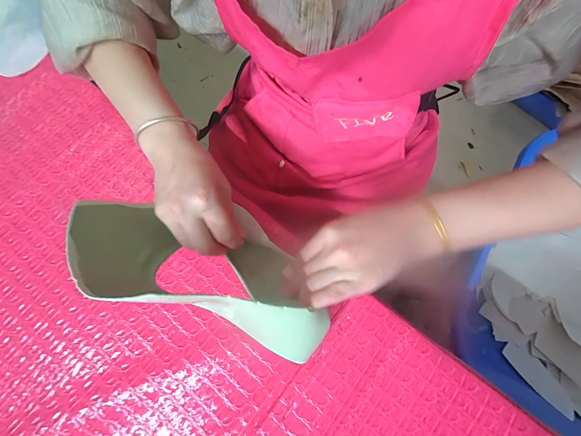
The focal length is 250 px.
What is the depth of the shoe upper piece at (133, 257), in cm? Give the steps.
Opposite edges: (67, 233), (330, 316)
Real size ≈ 24.2 cm
Size in pixels = √((330 - 67)² + (316 - 233)²) = 276 px
Depth = focal length · real size / size in pixels = 250 · 24.2 / 276 = 21.9 cm
